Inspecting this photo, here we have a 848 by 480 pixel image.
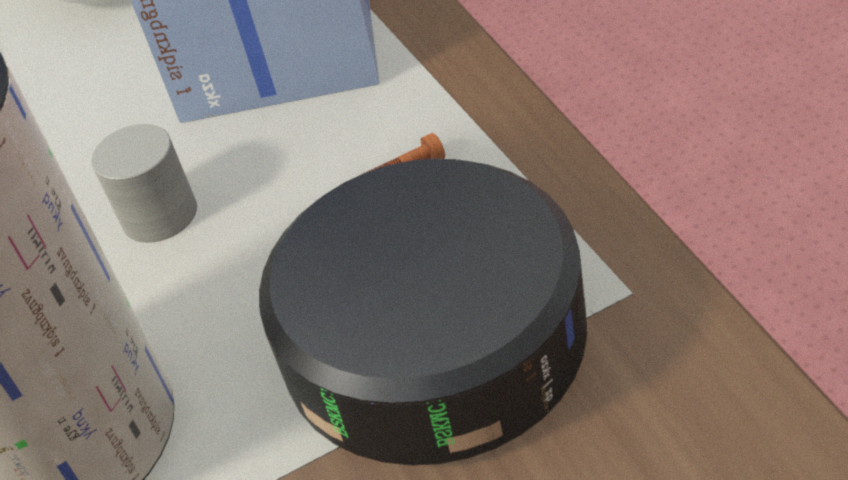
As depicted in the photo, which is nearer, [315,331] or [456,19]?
[315,331]

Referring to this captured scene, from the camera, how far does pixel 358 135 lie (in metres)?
0.407

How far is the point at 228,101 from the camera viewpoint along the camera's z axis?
42.2 centimetres

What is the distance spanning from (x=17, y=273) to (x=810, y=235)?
1.225 m

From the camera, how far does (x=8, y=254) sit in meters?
0.255

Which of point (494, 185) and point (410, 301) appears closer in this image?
point (410, 301)

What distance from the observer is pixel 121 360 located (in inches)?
11.78

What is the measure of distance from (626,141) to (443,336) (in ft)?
4.144

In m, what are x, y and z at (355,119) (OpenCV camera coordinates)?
(-0.023, -0.041, 0.413)

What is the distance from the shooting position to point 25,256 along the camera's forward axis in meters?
0.260

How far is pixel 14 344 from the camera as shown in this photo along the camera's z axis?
0.873ft

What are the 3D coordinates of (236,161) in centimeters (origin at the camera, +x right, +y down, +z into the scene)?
(-6.3, -2.6, 40.8)

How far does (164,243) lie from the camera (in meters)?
0.386

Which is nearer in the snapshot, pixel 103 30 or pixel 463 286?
pixel 463 286

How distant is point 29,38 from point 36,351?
9.64 inches

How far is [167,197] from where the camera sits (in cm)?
37.7

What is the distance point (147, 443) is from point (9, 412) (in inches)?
1.85

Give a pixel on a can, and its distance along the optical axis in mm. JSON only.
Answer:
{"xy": [426, 310], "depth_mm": 301}
